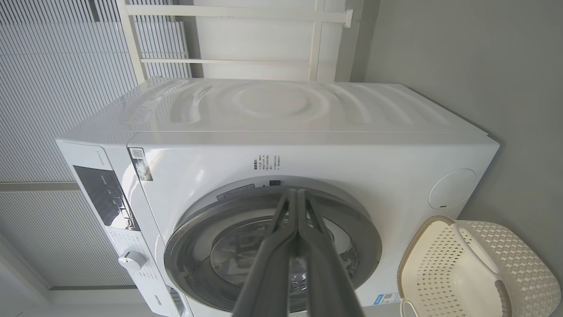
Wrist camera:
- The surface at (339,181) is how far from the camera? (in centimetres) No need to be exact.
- 46 centimetres
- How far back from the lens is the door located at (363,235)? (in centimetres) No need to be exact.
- 47 centimetres
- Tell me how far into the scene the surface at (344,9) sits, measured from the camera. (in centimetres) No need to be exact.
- 122 centimetres
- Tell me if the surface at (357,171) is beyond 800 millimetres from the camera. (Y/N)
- N
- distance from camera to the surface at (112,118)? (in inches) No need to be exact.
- 20 inches
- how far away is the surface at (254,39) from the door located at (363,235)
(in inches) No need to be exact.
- 44 inches
